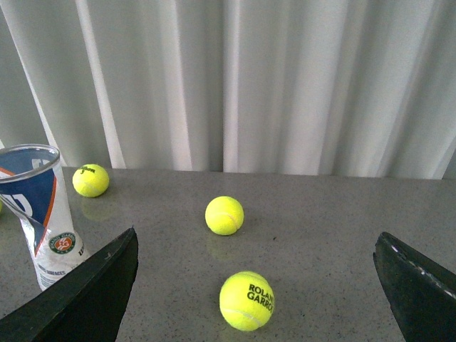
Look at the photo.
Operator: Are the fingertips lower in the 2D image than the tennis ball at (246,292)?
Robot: no
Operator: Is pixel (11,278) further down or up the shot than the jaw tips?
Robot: down
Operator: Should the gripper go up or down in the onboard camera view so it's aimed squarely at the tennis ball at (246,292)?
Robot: down
